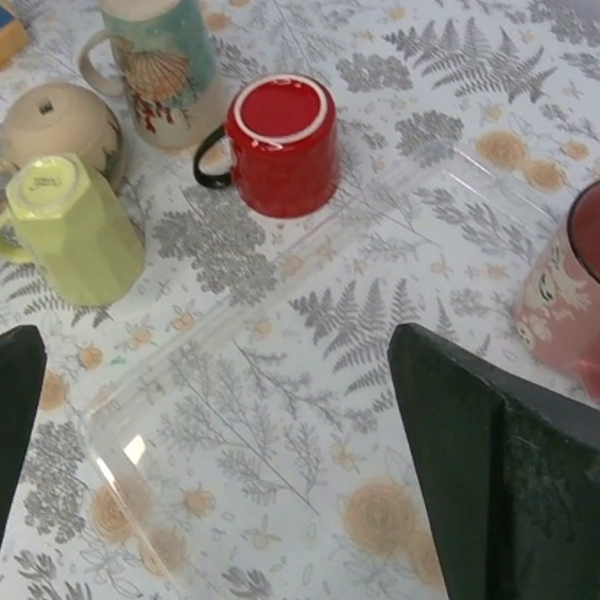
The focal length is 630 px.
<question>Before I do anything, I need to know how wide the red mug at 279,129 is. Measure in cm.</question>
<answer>10.0 cm wide.</answer>
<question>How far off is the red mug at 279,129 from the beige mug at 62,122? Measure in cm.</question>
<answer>~17.2 cm</answer>
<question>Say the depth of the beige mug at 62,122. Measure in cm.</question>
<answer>Roughly 49.4 cm.</answer>
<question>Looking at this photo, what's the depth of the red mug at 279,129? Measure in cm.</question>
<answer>45.9 cm, roughly.</answer>
